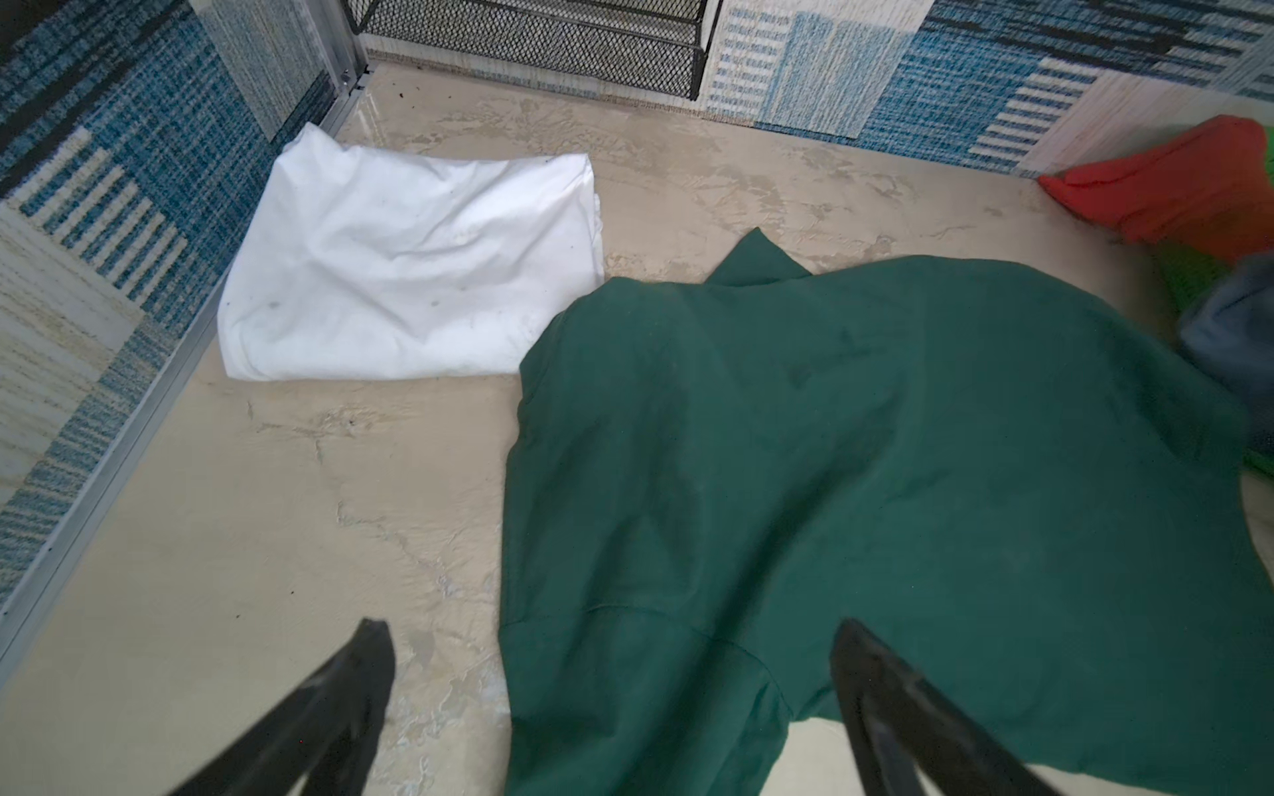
**At which pixel can you see the folded white t-shirt, and how far away, in cm? Write "n/a" for anything that's not in the picture.**
x=413, y=269, 37.2 centimetres

